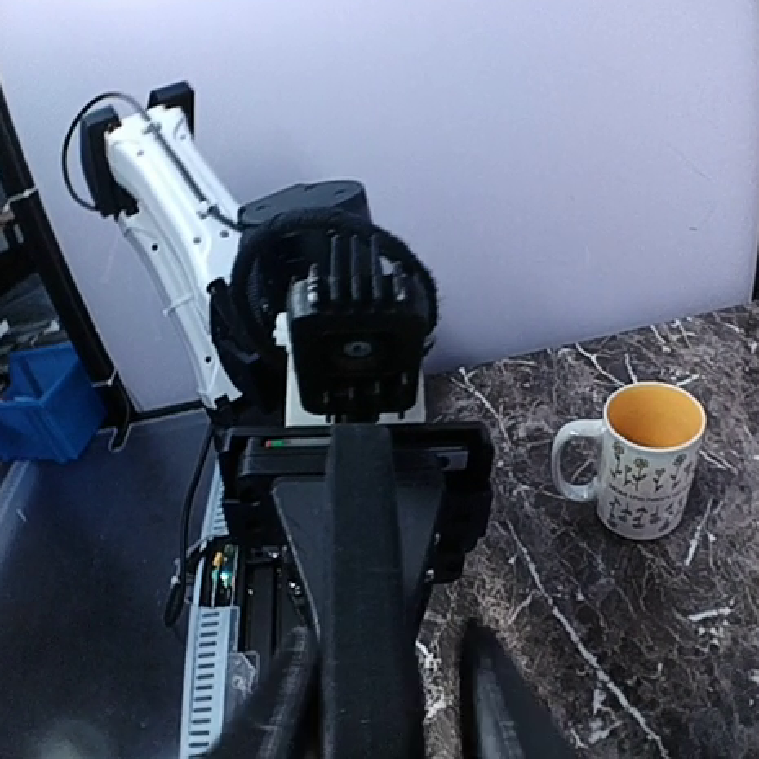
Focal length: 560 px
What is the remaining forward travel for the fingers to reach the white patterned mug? 26 cm
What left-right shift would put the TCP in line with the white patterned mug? 20 cm to the right
